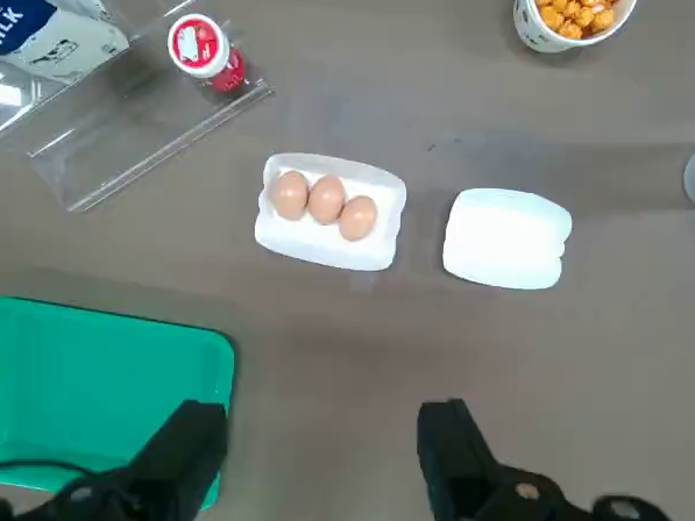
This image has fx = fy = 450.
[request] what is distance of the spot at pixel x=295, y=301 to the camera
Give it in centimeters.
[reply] 59.0
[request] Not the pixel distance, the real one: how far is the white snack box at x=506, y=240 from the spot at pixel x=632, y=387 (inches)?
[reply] 11.2
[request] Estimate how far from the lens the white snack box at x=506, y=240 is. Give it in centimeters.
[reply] 54.5
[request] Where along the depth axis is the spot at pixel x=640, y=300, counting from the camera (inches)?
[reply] 22.9
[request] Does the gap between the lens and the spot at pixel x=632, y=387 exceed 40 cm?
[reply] yes
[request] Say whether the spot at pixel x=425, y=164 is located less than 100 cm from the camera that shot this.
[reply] yes
